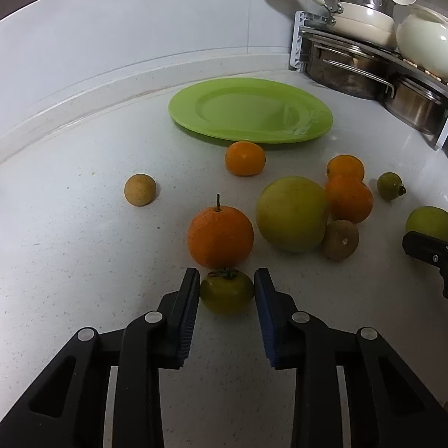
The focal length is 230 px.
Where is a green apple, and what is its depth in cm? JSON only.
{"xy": [292, 207], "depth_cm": 12.7}
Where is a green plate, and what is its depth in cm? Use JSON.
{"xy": [232, 108], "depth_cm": 29.1}
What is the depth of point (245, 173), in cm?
19.7
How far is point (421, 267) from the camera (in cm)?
14.1
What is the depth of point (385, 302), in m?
0.13
